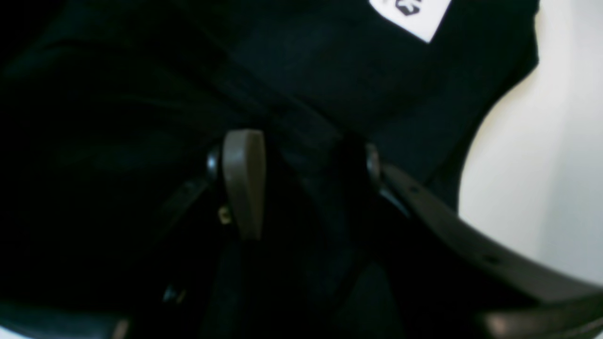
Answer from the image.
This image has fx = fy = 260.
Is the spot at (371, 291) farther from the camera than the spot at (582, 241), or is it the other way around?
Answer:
In this photo, of the spot at (371, 291) and the spot at (582, 241), the more distant one is the spot at (582, 241).
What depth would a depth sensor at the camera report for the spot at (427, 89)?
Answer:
The distance from the camera to the spot at (427, 89) is 0.118 meters.
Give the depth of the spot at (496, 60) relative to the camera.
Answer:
In camera coordinates, the spot at (496, 60) has a depth of 0.126 meters.
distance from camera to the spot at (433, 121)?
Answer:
The camera is separated from the spot at (433, 121) by 0.116 meters.
